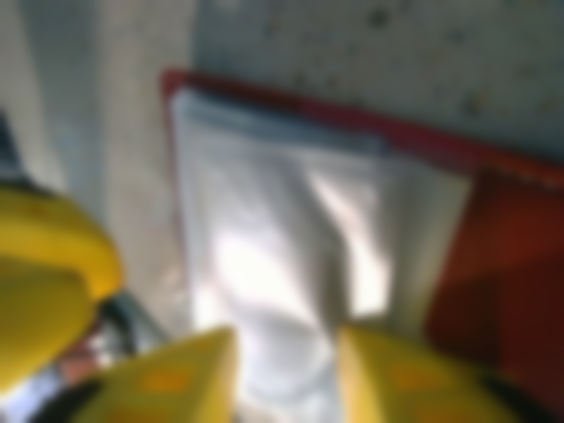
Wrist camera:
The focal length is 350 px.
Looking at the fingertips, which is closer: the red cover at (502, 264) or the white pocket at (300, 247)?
the white pocket

